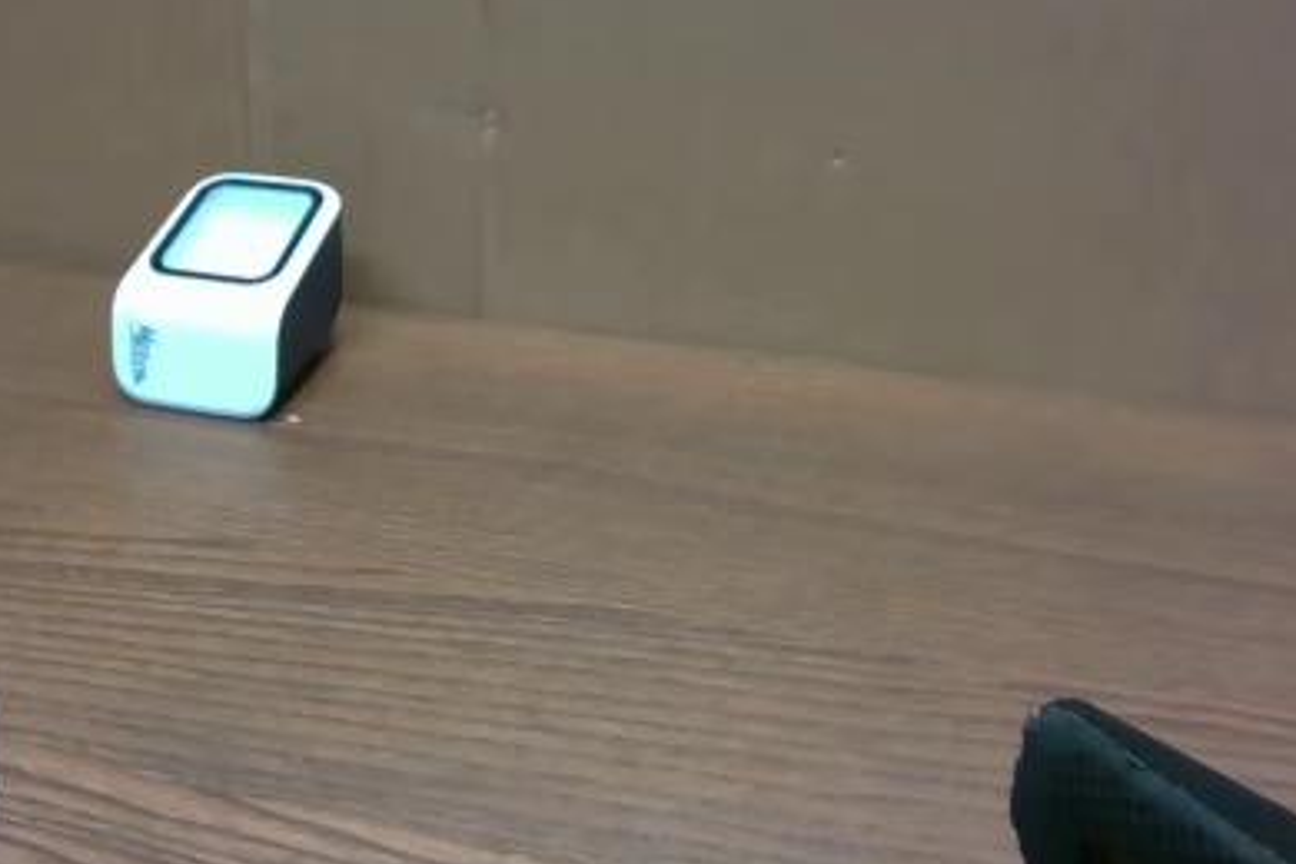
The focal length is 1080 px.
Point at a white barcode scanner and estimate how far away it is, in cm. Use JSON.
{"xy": [230, 290], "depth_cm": 52.2}
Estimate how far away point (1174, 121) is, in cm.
52.3
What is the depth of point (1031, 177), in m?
0.55
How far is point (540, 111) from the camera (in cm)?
60.1
